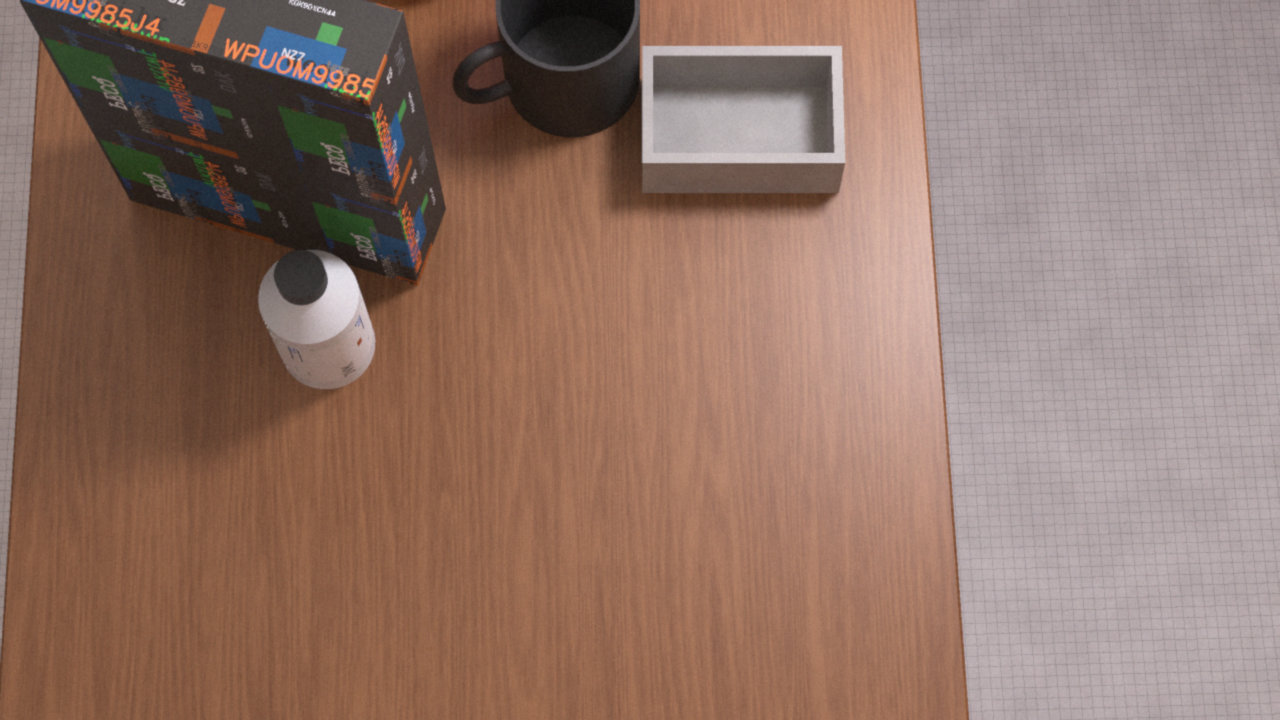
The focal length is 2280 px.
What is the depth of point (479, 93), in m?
1.465
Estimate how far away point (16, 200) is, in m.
2.422
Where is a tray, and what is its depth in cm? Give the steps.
Position in the image: (742, 119)
Opposite edges: (743, 46), (743, 192)
Size in pixels = 192 − 46 = 146 px
Actual size ≈ 9.3 cm
Depth = focal length × actual size ÷ size in pixels = 2280 × 9.3 ÷ 146 = 145.2 cm
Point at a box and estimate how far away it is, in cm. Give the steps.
Position in the image: (260, 118)
Opposite edges: (41, 39), (434, 155)
Size in pixels = √((434 − 41)² + (155 − 39)²) = 410 px
Actual size ≈ 24.3 cm
Depth = focal length × actual size ÷ size in pixels = 2280 × 24.3 ÷ 410 = 135.1 cm
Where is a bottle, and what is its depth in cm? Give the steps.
Position in the image: (317, 318)
Opposite edges: (273, 338), (362, 298)
Size in pixels = √((362 − 273)² + (338 − 298)²) = 98 px
Actual size ≈ 5.8 cm
Depth = focal length × actual size ÷ size in pixels = 2280 × 5.8 ÷ 98 = 134.9 cm
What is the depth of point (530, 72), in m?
1.415
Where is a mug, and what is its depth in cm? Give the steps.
Position in the image: (562, 44)
Opposite edges: (456, 68), (639, 68)
Size in pixels = 639 − 456 = 183 px
Actual size ≈ 11.7 cm
Depth = focal length × actual size ÷ size in pixels = 2280 × 11.7 ÷ 183 = 145.8 cm
